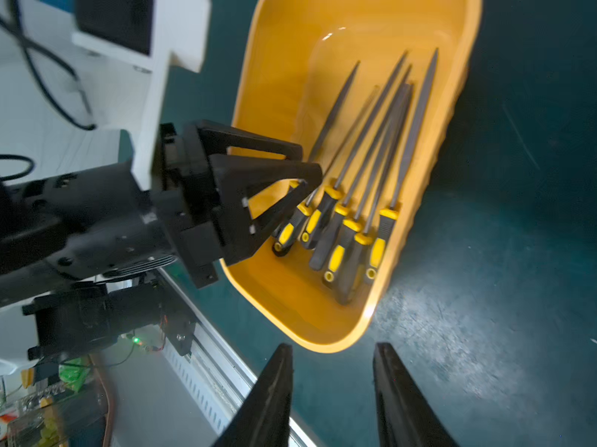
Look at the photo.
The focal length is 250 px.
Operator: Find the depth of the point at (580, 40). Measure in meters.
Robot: 0.132 m
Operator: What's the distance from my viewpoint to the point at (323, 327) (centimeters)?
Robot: 18.3 cm
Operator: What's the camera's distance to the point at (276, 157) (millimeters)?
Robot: 222 mm
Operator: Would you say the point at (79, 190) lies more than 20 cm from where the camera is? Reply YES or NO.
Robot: NO
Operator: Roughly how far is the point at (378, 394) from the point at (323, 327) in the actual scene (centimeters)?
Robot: 11.0 cm
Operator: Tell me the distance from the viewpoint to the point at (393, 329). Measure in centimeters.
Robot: 20.5 cm
